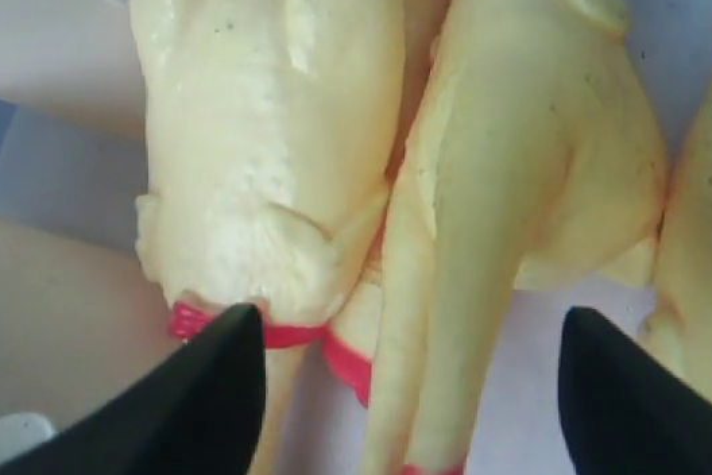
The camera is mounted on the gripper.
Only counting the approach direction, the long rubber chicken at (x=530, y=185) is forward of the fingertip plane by two inches.
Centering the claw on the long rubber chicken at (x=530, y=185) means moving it one inch to the right and one inch up.
